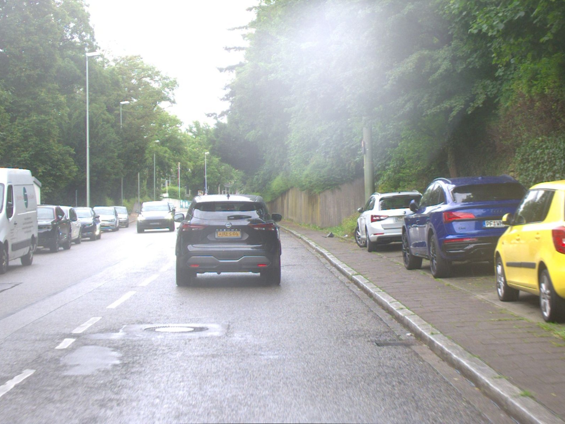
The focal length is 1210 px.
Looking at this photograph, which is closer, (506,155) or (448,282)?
(448,282)

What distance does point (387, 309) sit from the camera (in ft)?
55.5

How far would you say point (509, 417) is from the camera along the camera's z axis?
8461 mm

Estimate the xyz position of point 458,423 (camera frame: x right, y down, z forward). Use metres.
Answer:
(1.19, 1.42, 8.23)

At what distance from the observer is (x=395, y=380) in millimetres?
10197

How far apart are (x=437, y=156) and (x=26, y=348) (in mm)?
25868

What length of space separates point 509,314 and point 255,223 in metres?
6.82

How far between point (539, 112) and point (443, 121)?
11073 mm

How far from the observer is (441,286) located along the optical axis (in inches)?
749

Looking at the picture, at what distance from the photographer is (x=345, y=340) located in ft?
43.0

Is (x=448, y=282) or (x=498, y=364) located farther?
(x=448, y=282)

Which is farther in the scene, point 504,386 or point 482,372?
point 482,372

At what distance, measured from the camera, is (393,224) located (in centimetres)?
3015

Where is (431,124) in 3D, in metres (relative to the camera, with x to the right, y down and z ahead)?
(4.19, -2.45, 34.13)

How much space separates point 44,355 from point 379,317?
17.7 ft

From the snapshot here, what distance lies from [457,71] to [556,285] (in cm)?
1836

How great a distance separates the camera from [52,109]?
7353 cm

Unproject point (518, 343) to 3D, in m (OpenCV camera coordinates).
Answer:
(2.25, 1.25, 11.58)

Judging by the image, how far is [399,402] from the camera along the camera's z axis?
8.99 metres

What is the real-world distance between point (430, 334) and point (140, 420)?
520cm

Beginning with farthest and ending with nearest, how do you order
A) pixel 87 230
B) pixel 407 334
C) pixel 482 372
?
pixel 87 230 → pixel 407 334 → pixel 482 372

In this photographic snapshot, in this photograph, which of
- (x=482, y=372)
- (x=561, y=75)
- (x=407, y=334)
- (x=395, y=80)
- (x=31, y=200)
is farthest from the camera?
(x=395, y=80)

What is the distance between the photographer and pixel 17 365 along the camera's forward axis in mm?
11236
